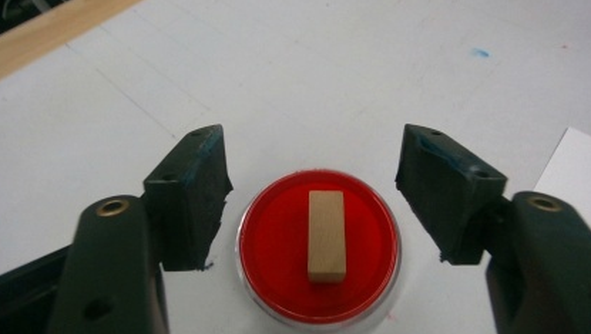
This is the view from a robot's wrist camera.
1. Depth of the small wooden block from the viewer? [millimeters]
about 124 millimeters
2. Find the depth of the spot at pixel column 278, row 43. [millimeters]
about 242 millimeters
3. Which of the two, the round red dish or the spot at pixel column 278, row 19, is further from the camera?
the spot at pixel column 278, row 19
